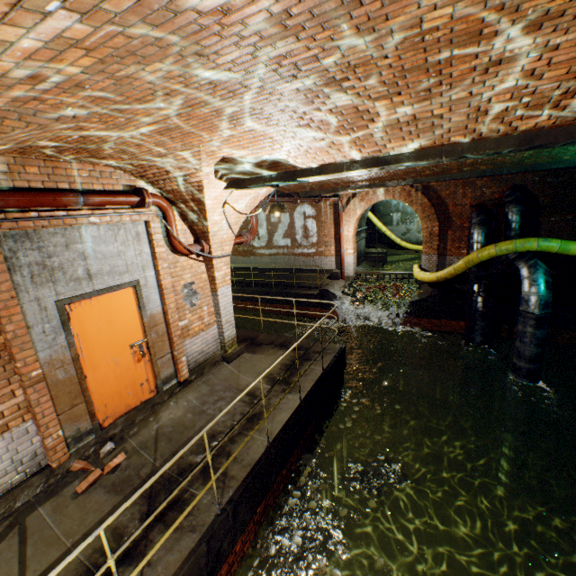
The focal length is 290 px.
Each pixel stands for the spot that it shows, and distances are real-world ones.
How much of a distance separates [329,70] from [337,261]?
43.2 ft

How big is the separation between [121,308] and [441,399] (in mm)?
12480

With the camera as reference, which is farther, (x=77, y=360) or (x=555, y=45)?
(x=77, y=360)

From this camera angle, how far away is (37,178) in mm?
3762

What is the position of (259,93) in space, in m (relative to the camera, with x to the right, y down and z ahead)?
(-0.23, -1.60, 2.37)

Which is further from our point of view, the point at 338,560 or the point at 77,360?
the point at 338,560

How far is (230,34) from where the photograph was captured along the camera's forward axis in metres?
1.54

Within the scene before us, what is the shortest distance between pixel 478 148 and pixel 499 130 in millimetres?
268

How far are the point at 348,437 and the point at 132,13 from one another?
42.3 feet

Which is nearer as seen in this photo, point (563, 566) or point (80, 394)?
point (80, 394)

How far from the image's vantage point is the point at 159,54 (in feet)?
5.41

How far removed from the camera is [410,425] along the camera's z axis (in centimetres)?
1166

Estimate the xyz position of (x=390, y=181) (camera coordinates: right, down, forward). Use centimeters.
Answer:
(299, -312, 844)

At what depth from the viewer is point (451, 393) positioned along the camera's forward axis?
11836 mm

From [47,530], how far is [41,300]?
9.39ft

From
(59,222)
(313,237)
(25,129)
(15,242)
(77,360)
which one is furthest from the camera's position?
(313,237)

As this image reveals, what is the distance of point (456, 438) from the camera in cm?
1084

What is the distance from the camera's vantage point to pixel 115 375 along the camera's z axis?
15.5ft

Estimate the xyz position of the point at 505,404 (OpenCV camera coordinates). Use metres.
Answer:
(8.29, 4.45, 10.98)

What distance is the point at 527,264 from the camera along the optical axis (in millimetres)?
7809

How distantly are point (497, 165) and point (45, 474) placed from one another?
10.5 meters

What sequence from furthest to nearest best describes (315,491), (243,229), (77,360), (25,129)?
(243,229) > (315,491) > (77,360) > (25,129)

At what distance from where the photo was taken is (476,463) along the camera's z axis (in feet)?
32.5
